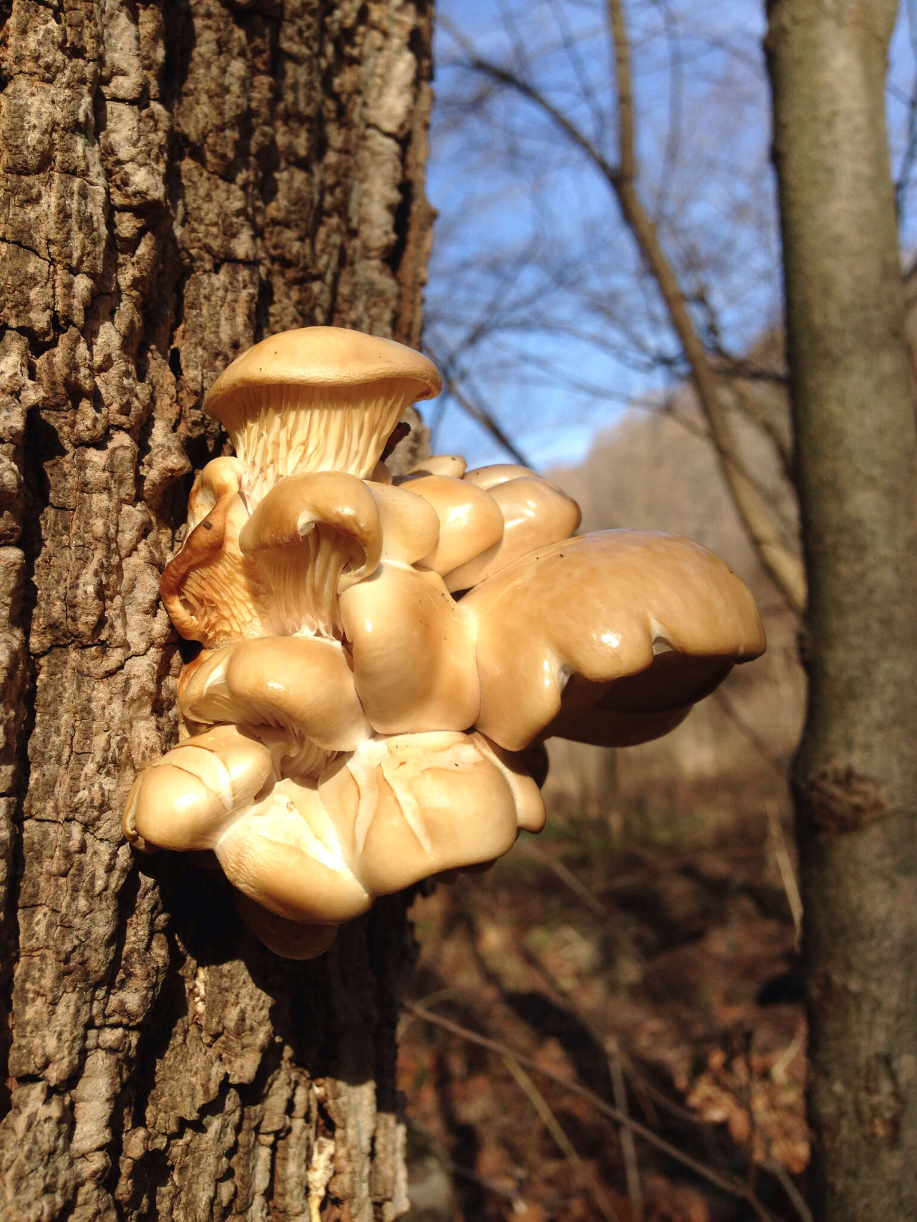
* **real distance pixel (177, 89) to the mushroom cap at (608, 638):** 0.224 m
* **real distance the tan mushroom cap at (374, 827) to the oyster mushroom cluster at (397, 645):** 0.049 m
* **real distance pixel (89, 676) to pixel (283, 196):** 0.180 m
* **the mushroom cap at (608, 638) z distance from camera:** 0.289 m
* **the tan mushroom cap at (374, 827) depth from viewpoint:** 0.284 m
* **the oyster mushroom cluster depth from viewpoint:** 0.286 m
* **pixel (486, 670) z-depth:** 0.302 m
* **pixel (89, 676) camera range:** 0.305 m
